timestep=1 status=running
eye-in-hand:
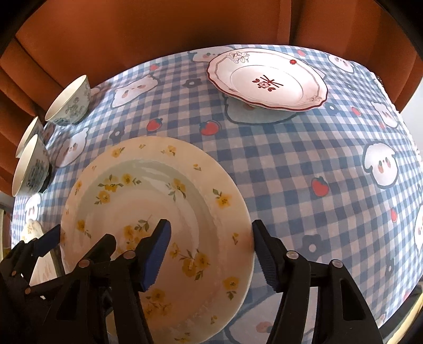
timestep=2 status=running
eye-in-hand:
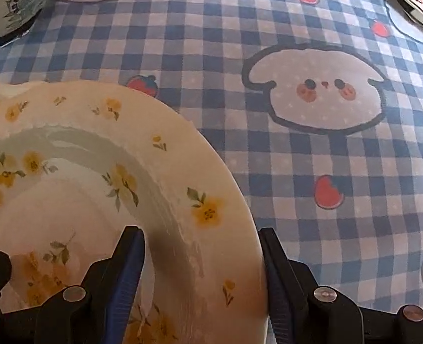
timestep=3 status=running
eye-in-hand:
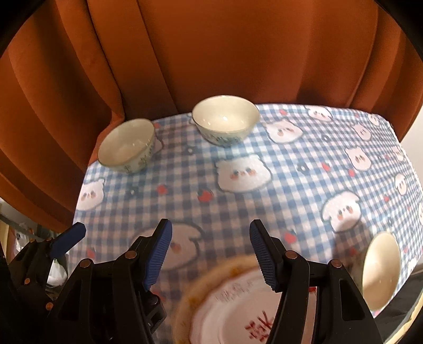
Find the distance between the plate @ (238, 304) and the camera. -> 155 millimetres
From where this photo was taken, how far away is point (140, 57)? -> 228 millimetres
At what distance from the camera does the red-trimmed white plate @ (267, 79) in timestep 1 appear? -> 208 millimetres
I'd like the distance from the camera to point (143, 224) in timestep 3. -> 253 millimetres
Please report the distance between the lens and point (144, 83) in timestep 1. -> 253 millimetres
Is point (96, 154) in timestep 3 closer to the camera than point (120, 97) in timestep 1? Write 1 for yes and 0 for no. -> 0
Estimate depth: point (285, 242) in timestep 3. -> 219 millimetres
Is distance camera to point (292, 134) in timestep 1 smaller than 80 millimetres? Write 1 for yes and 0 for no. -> 0
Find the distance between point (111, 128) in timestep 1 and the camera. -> 217 millimetres
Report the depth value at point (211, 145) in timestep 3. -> 335 millimetres
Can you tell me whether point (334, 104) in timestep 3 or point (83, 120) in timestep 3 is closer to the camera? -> point (83, 120) in timestep 3
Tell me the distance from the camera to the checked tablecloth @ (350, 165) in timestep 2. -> 198 millimetres
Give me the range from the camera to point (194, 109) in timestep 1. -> 205 millimetres
